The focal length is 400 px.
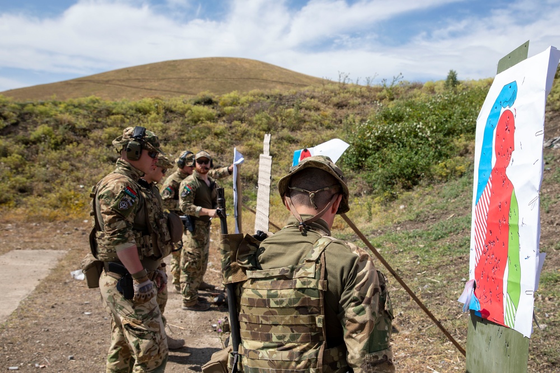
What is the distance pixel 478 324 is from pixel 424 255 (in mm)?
3752

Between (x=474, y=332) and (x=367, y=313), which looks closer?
(x=367, y=313)

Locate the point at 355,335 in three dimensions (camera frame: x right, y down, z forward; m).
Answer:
(0.29, 0.56, 1.51)

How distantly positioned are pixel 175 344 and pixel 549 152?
7.67 meters

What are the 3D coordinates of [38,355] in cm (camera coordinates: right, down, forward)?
(-253, 178, 421)

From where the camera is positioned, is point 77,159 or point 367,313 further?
point 77,159

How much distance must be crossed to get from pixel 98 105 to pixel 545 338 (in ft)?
58.0

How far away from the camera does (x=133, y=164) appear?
2.99 metres

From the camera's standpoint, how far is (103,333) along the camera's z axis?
486 cm

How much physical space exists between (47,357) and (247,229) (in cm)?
517

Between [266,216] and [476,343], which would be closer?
[476,343]

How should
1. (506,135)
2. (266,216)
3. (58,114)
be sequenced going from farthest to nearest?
(58,114)
(266,216)
(506,135)

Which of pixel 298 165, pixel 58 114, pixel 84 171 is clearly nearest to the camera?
pixel 298 165

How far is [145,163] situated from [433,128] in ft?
33.8

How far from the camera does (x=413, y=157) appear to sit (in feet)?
35.6

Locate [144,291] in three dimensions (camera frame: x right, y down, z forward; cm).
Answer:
(-94, 73, 278)

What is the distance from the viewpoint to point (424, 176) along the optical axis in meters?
10.2

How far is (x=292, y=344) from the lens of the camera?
1.62 meters

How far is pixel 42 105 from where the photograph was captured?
16.0 m

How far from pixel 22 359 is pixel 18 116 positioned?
14.0m

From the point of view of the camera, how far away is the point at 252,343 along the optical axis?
173 cm

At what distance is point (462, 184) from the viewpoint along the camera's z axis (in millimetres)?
8766

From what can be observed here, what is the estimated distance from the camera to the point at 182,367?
407 cm
